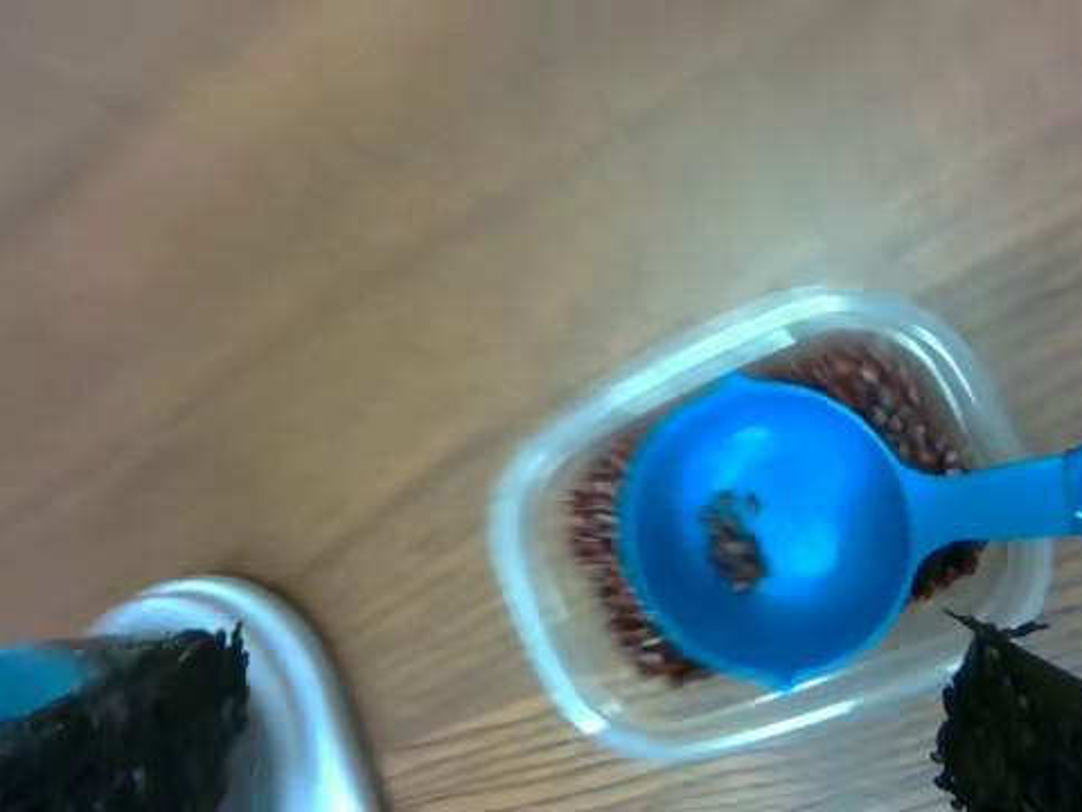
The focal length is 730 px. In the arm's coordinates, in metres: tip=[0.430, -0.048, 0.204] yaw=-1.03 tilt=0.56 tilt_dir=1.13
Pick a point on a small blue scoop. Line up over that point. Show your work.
Small blue scoop: pixel (763, 443)
Going straight down, the gripper lands at: (768, 513)
Offset right in the picture ≈ -0.001 m
Offset up in the picture ≈ 0.025 m
Picture right, in the arm's axes = (cos(yaw), sin(yaw)) = (cos(-1.03), sin(-1.03)) = (0.515, -0.857)
Picture up, in the arm's axes = (-sin(yaw), cos(yaw)) = (0.857, 0.515)
Move = offset right × picture right + offset up × picture up = -0.001 × (0.515, -0.857) + 0.025 × (0.857, 0.515) = (0.021, 0.014) m
New position = tip + move = (0.430, -0.048) + (0.021, 0.014) = (0.451, -0.034) m
Length of the move = √(0.021² + 0.014²) = 0.025 m
Already lined up (within 0.02 m)? 0.025 ≥ 0.02, so no
